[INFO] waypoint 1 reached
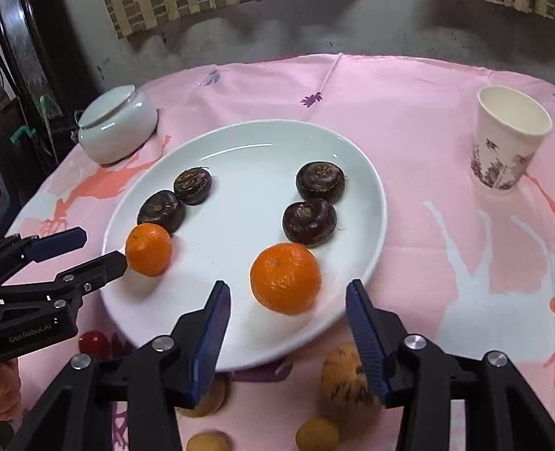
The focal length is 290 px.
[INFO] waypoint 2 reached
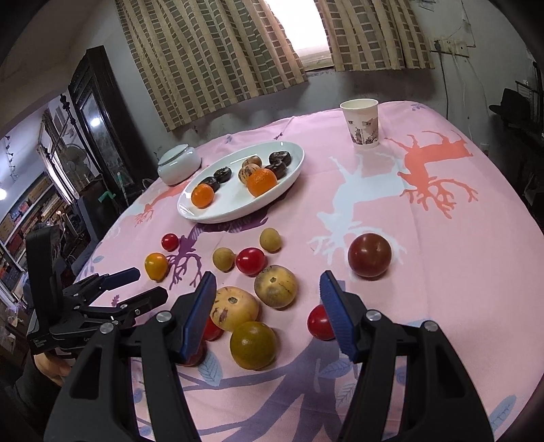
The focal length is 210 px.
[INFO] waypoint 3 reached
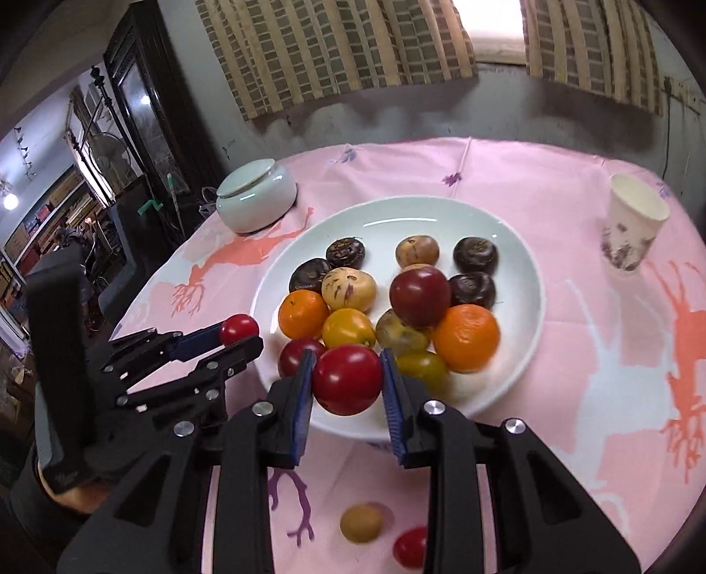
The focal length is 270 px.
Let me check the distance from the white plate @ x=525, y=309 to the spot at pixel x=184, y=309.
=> 15.7 inches
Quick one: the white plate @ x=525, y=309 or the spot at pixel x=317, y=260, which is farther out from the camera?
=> the spot at pixel x=317, y=260
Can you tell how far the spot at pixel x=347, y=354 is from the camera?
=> 4.2 inches
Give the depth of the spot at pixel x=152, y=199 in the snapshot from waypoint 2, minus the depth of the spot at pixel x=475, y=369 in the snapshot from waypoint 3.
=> 15.5 inches
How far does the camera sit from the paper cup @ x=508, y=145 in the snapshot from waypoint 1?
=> 6.5 inches
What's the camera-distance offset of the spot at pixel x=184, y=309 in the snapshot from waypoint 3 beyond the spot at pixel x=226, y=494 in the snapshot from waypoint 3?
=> 11.4 inches
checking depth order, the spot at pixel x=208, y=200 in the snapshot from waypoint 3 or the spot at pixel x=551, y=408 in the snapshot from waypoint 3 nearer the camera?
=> the spot at pixel x=551, y=408 in the snapshot from waypoint 3
